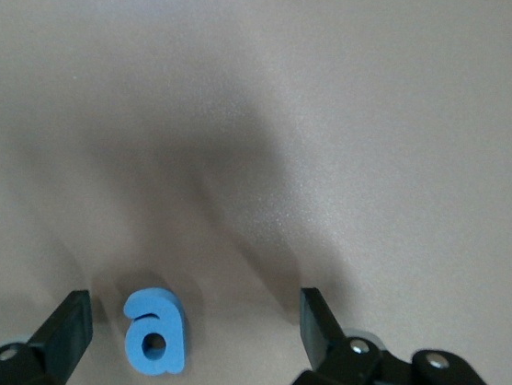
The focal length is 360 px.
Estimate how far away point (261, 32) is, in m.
0.145
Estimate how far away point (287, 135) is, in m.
0.148
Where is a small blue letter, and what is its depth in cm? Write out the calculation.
Pixel: (155, 336)
Edge pixels: (127, 332), (183, 330)
Span in the image = √((183 - 127)² + (332 - 330)²) = 56 px
Actual span ≈ 2.2 cm
Depth = focal length × actual span / span in the image = 360 × 2.2 / 56 = 14.1 cm
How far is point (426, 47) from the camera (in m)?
0.147
